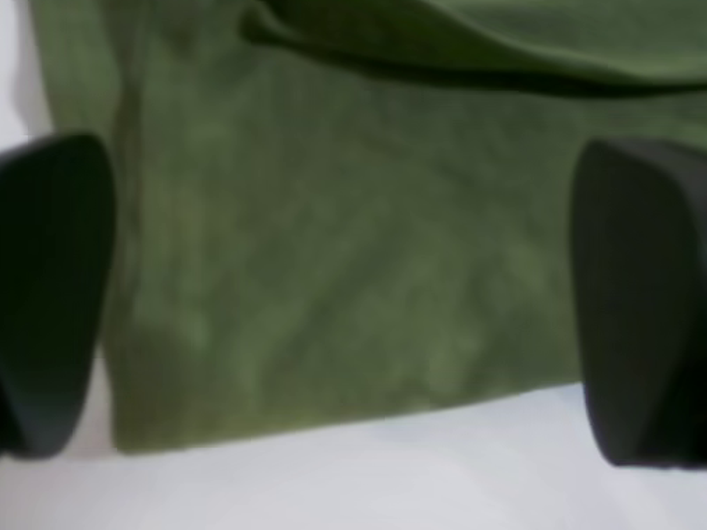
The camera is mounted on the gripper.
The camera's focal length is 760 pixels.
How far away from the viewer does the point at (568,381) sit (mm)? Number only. 190
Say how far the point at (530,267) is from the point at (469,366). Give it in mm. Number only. 32
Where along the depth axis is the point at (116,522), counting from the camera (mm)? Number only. 187
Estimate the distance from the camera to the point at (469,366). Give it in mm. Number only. 192
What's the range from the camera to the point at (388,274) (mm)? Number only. 201
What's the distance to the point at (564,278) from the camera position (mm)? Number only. 199
